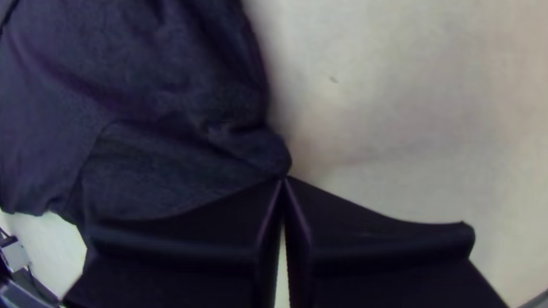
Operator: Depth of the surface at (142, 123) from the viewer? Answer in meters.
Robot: 0.140 m
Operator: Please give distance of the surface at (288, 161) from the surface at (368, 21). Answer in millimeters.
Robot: 71 mm
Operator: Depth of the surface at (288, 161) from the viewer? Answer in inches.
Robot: 4.7 in
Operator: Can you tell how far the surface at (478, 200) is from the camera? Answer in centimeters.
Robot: 10.9 cm
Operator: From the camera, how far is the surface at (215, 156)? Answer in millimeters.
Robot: 129 mm
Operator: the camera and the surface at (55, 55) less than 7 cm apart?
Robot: no
